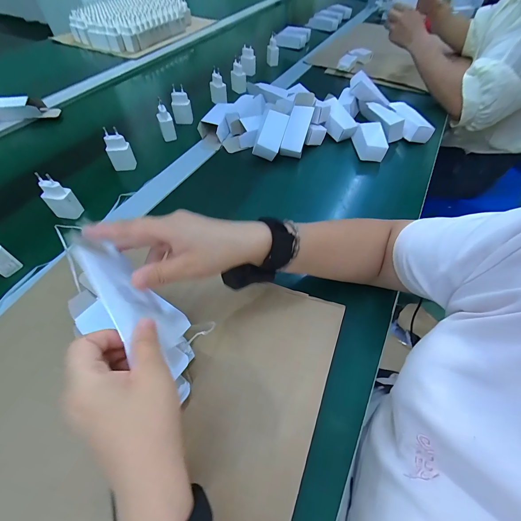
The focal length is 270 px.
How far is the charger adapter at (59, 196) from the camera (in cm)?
44.3
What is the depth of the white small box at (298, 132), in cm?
53.7
